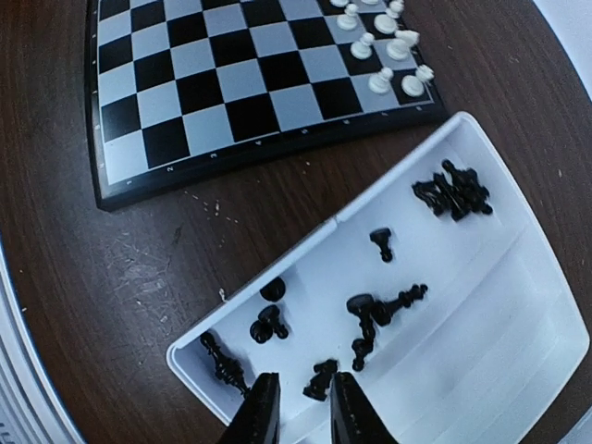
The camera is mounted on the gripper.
**Question:** How much distance separates the camera from point (x=92, y=104)? Report lengths in centimetres. No need to be exact.
**Answer:** 20 cm

**Question:** What's the range from the camera to point (x=536, y=85)? Report lengths in centimetres. No need to be exact.
**Answer:** 27 cm

**Question:** Which one is more in the foreground, point (x=198, y=354) or point (x=476, y=305)?
**Answer:** point (x=198, y=354)

